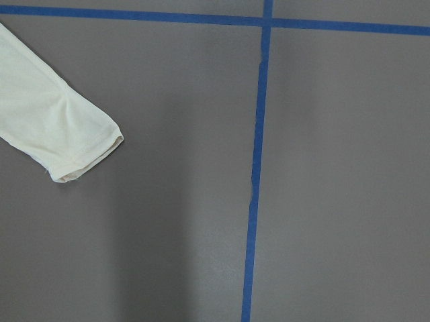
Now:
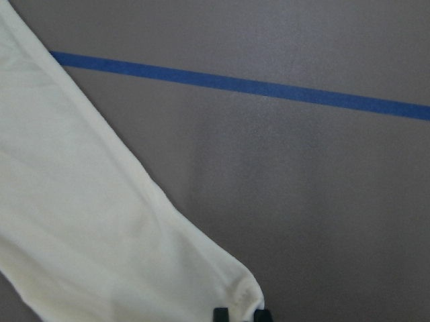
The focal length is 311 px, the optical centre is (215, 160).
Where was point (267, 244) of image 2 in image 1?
[123, 101]
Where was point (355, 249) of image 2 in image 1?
[163, 97]
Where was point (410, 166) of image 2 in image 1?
[191, 51]
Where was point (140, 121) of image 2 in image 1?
[47, 44]
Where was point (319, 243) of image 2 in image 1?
[147, 97]
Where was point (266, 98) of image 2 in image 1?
[114, 20]
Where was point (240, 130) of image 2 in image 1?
[102, 42]
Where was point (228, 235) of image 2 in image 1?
[104, 99]
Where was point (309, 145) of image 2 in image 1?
[139, 46]
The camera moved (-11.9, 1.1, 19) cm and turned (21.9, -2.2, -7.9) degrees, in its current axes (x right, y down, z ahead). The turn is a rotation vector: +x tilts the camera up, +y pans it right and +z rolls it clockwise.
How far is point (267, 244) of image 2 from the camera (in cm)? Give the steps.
Same point in image 1: (123, 101)
Lens distortion: small
With the camera's turn undone = (123, 101) rotated by (-21.9, 2.2, 7.9) degrees = (137, 210)
Parallax in x = 137 − 267 = -130 px
Pixels from centre = 137 − 215 = -78 px
Depth = (focal length × move right − pixels from centre × move ahead) ÷ parallax = (311 × (-11.9) − (-78) × 19) ÷ (-130) = (-3700.9 − (-1482)) ÷ (-130) = -2218.9 ÷ (-130) = 17.1 cm
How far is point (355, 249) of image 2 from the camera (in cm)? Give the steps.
Same point in image 1: (163, 97)
Lens distortion: small
With the camera's turn undone = (163, 97) rotated by (-21.9, 2.2, 7.9) degrees = (176, 211)
Parallax in x = 176 − 355 = -179 px
Pixels from centre = 176 − 215 = -39 px
Depth = (focal length × move right − pixels from centre × move ahead) ÷ parallax = (311 × (-11.9) − (-39) × 19) ÷ (-179) = (-3700.9 − (-741)) ÷ (-179) = -2959.9 ÷ (-179) = 16.5 cm
